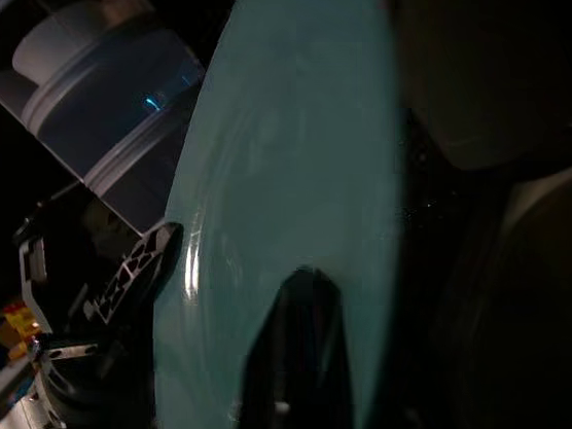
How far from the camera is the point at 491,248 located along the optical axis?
289 mm

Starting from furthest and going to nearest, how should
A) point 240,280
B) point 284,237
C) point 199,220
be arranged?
point 199,220 → point 240,280 → point 284,237

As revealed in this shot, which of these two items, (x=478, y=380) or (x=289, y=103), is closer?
(x=289, y=103)

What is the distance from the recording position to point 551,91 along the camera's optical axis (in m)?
0.283

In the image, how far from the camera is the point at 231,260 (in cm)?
17.9

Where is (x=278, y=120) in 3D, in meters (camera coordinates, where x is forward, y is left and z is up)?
(0.156, 0.003, 0.036)

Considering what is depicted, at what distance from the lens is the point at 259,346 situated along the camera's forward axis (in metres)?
0.078

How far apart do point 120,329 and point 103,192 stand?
32.7 cm

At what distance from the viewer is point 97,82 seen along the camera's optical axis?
0.479 metres

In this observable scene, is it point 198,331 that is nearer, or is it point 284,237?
point 284,237

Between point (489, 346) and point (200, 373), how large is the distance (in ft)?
0.595

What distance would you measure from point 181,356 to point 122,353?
0.056 metres

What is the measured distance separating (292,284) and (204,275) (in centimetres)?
12.1

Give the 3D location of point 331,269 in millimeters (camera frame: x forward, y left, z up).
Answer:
(100, -11, -13)

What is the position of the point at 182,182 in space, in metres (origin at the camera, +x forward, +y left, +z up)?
(0.227, 0.057, 0.018)

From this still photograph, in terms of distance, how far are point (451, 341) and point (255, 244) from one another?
0.516ft

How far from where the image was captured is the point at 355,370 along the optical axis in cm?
7.2

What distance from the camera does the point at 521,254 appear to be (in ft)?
0.951

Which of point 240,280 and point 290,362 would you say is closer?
point 290,362

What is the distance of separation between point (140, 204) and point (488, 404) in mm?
445

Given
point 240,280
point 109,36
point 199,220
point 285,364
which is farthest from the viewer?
point 109,36

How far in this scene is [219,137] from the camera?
20.1 centimetres

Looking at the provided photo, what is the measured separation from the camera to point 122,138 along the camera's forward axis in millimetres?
501
